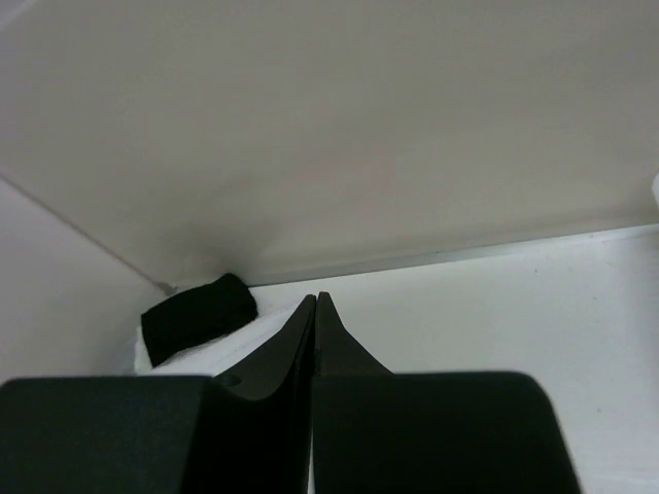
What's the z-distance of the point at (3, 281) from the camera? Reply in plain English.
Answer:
The depth of the point at (3, 281) is 70.6 cm.
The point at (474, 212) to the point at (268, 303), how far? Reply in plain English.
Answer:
Straight-line distance, the point at (474, 212) to the point at (268, 303): 41.3 cm.
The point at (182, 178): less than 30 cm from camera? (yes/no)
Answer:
No.
